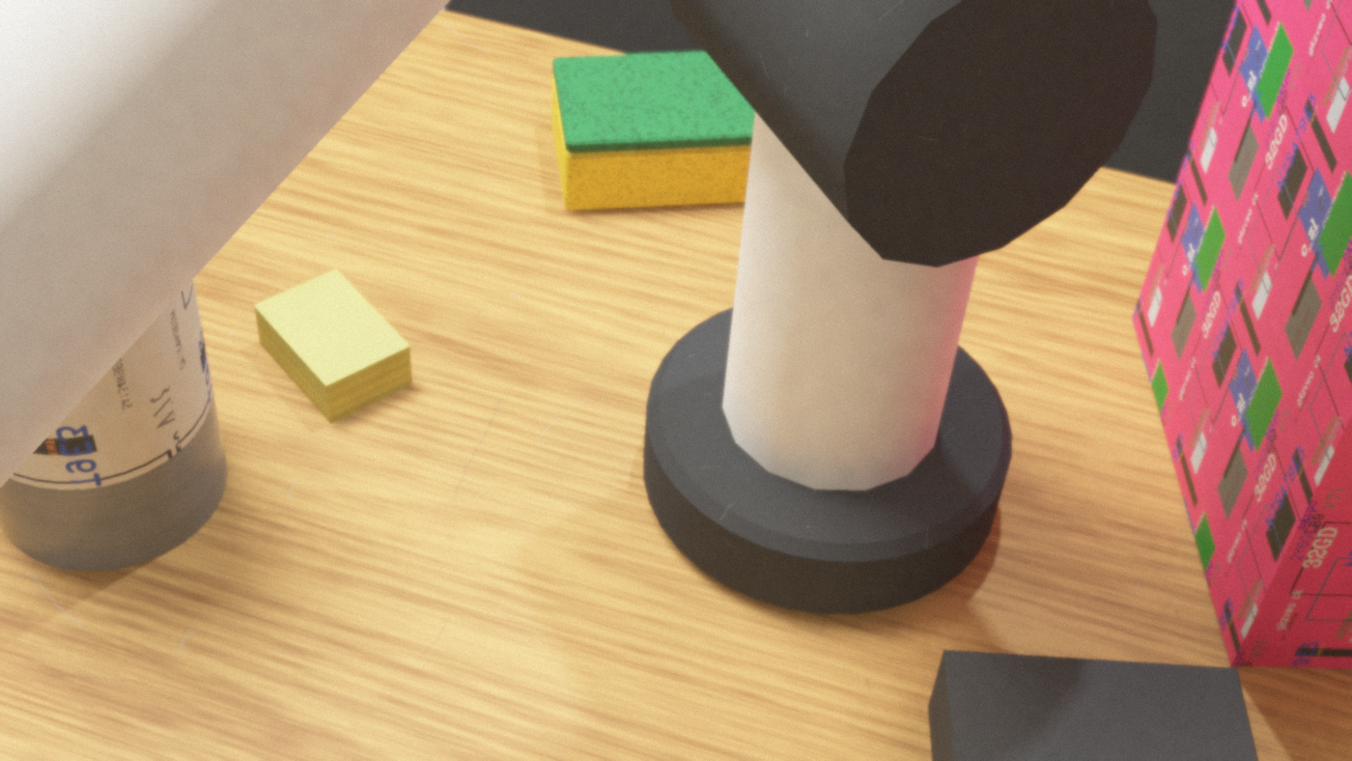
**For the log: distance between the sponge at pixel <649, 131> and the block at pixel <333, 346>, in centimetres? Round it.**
approx. 16 cm

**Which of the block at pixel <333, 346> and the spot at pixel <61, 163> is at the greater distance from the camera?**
the block at pixel <333, 346>

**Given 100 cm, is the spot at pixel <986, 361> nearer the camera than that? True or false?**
true

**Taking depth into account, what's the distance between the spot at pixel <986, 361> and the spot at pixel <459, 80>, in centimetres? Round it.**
approx. 27 cm

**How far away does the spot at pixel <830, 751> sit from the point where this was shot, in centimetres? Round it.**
approx. 53 cm

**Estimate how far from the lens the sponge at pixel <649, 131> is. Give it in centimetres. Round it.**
approx. 69 cm

